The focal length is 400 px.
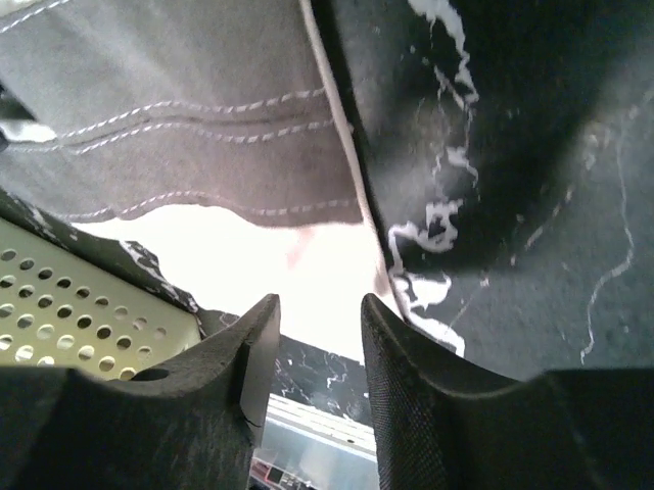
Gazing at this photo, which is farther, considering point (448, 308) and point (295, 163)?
point (448, 308)

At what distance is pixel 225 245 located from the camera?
168mm

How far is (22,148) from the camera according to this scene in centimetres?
15.8

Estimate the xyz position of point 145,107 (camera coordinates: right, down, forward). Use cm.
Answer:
(-5.6, -4.3, 12.2)

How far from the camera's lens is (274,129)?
108 mm

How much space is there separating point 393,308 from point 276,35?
0.354ft

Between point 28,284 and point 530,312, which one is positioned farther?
point 28,284

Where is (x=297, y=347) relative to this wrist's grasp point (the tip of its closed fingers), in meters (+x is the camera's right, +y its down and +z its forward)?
(-0.016, 0.040, 0.095)

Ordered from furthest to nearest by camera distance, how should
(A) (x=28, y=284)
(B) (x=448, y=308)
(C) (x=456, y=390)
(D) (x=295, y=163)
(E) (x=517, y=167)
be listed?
1. (A) (x=28, y=284)
2. (B) (x=448, y=308)
3. (D) (x=295, y=163)
4. (E) (x=517, y=167)
5. (C) (x=456, y=390)

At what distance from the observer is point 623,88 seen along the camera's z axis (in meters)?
0.07

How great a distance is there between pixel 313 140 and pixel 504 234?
58 mm

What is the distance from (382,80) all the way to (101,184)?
12.0 centimetres

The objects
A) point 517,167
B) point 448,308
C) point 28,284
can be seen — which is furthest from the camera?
point 28,284

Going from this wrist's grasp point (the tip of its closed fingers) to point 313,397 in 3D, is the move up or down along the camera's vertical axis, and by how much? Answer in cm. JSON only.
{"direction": "down", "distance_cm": 9.8}

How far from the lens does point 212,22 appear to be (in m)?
0.09

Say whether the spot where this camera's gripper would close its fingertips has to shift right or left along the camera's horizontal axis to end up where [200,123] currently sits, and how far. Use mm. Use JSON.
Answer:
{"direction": "left", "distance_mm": 35}

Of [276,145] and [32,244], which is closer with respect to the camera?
[276,145]

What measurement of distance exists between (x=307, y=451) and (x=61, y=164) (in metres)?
0.47

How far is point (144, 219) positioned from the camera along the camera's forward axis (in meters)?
0.17

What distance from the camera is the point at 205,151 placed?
0.410 ft

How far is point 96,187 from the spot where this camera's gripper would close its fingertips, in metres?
0.10

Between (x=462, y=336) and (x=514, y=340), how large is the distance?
19 mm

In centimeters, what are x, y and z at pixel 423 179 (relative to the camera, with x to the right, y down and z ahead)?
(2.6, -1.9, 10.7)

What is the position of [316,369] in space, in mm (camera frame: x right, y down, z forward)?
(-7, 78, 262)

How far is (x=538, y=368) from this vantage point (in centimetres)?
15.4

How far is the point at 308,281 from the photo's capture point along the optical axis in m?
0.16

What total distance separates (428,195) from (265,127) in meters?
0.05
